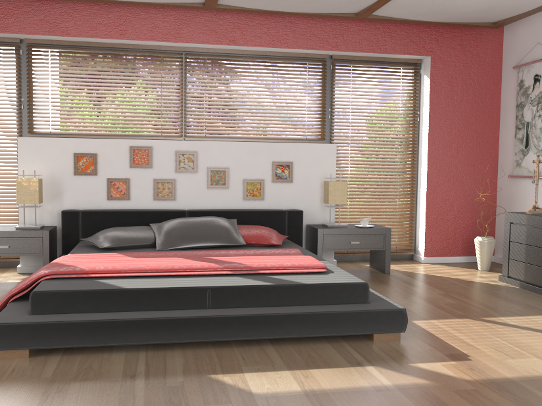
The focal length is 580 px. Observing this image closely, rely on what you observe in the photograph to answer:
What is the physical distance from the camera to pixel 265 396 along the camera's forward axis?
8.01 feet

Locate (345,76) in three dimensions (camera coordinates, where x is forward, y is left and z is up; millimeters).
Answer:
(5918, -755, 1280)

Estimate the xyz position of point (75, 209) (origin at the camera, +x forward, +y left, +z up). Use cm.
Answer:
(508, 171, -6)

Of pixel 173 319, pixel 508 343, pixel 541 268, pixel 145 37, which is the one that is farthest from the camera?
pixel 145 37

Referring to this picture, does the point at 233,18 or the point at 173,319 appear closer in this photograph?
the point at 173,319

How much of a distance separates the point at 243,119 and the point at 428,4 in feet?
6.49

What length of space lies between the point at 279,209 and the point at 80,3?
2580 mm

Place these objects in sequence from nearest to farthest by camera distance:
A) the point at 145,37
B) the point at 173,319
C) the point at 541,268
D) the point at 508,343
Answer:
1. the point at 173,319
2. the point at 508,343
3. the point at 541,268
4. the point at 145,37

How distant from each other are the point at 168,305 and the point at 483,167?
4.15 meters

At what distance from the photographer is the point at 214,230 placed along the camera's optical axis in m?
4.68

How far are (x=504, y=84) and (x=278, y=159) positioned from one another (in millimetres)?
2508

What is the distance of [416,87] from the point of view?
6.06 m

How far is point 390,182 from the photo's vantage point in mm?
6146

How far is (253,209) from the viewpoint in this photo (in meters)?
5.41

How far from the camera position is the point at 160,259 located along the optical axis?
3.77 meters

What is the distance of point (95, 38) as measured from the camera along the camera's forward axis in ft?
17.2

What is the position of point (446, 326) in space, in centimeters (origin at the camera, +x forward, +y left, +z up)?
(358, -108, -76)

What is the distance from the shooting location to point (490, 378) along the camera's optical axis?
2.69 meters

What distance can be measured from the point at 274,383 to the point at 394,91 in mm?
4167

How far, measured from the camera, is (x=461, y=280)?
16.7 feet

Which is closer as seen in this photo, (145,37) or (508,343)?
(508,343)

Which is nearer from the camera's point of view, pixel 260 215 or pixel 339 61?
pixel 260 215

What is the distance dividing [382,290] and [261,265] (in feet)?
4.70
